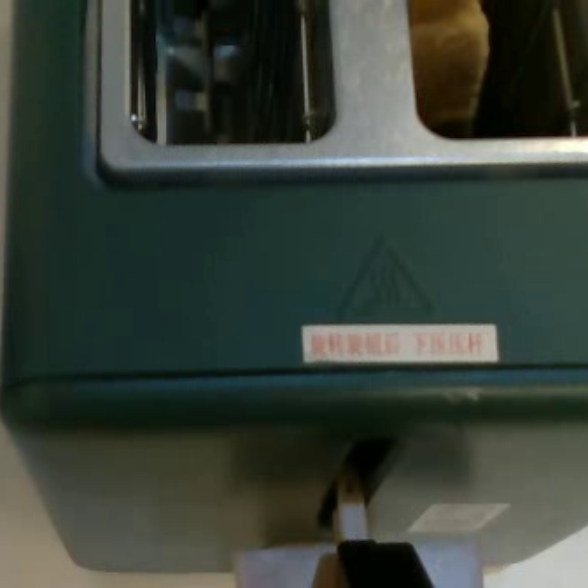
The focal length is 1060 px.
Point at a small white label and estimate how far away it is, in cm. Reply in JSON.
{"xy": [389, 342], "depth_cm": 16.8}
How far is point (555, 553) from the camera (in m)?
0.32
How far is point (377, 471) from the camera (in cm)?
19.7
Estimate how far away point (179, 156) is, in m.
0.18
